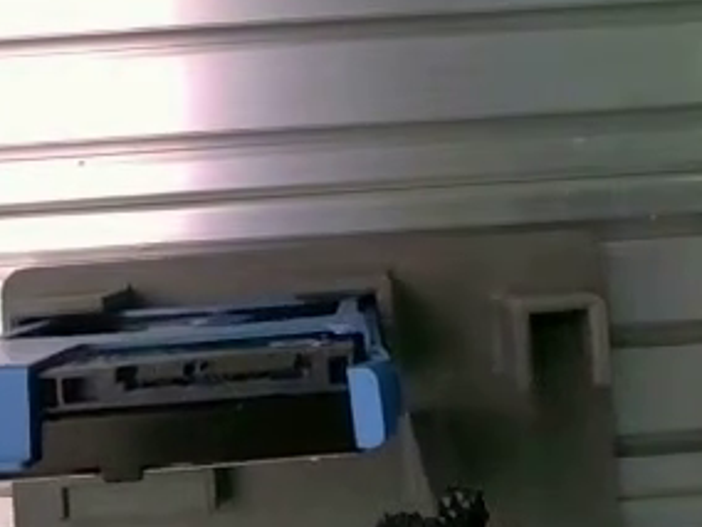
From the viewpoint of this shot, is point (191, 436) under 30 cm away? -> yes
What's the range from the camera to point (530, 60)? Use cm. Number only. -> 35.3
For my depth test, please say which of point (347, 429) and point (666, 218) is the farther object. -> point (666, 218)
How far away from the viewer does point (547, 53) sit? Use cm. Number only. -> 35.3
From the camera, how far is point (206, 372)? Use cm. Number only. -> 20.8
Point (599, 458) is how far from the camera? Use cm. Number only. -> 35.7
If you stretched a string from point (191, 436) straight to point (666, 218), how long would it be? Use cm. Number only. -> 21.7
